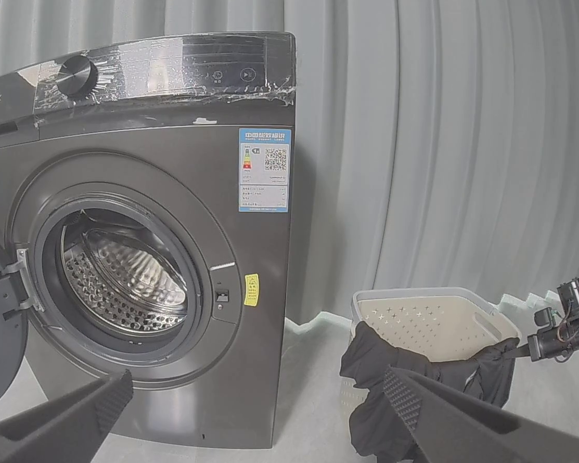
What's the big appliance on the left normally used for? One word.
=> Laundry
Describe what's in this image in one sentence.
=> A dark grey front-loading washing machine stands with its door open beside a light-coloured basket with a black garment draped over its edge, in front of pale curtains, with gripper fingers at the bottom and part of a robot arm at the right.
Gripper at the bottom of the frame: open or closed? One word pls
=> Open
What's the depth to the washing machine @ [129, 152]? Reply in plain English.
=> Depth: 12.7 inches.
